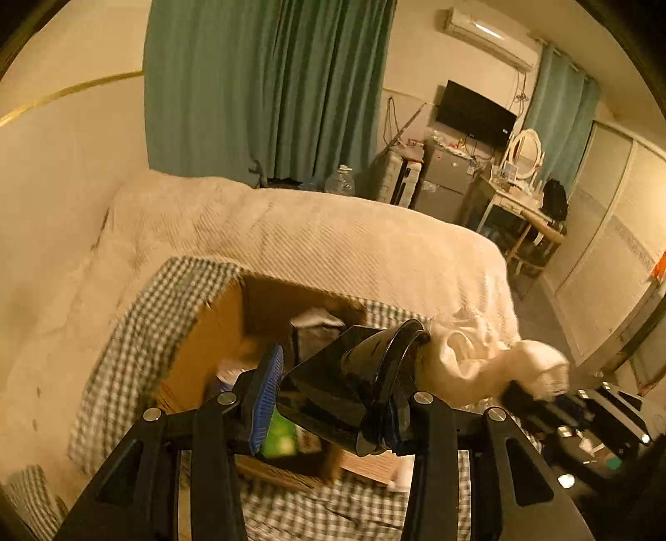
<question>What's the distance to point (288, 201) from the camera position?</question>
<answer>73.6 centimetres.</answer>
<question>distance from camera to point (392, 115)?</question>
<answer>184.1 centimetres.</answer>
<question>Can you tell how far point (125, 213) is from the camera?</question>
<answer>60.3 centimetres.</answer>
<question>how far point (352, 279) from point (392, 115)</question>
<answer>201.1 centimetres.</answer>
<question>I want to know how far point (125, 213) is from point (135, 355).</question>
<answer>50.8 centimetres.</answer>
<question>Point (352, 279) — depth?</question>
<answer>58.6 centimetres.</answer>
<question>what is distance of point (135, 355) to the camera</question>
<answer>36.7 centimetres.</answer>
